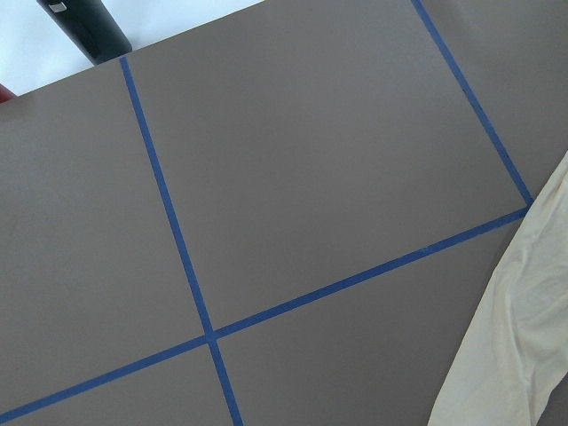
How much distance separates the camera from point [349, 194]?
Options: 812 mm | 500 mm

500 mm

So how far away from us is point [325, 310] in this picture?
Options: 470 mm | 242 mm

470 mm

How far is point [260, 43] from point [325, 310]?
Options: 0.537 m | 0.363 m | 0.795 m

0.363 m

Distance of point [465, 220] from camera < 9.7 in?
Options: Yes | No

No

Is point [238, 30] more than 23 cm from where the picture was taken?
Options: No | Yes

Yes

